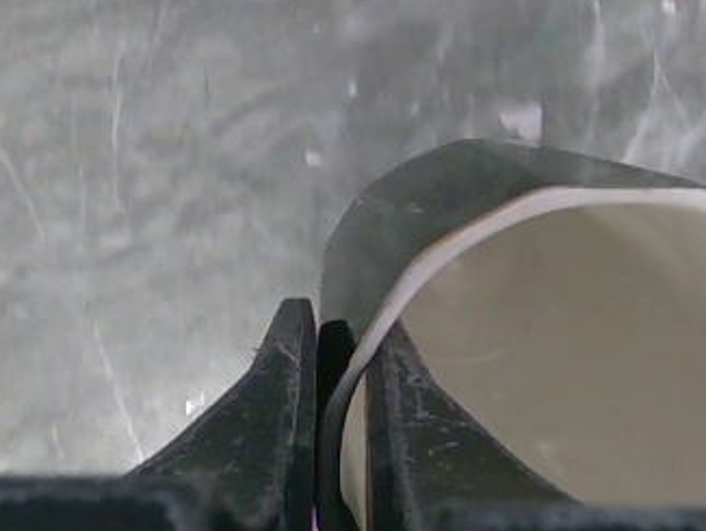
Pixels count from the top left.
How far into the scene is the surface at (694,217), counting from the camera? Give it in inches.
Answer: Approximately 5.1 in.
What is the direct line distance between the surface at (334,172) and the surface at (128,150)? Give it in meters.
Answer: Approximately 0.059 m.
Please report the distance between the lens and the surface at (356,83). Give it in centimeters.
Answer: Approximately 24.1 cm.
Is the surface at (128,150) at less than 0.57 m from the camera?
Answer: Yes.
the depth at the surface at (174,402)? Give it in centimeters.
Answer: Approximately 26.6 cm.
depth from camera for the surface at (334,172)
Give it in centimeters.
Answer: Approximately 24.8 cm.
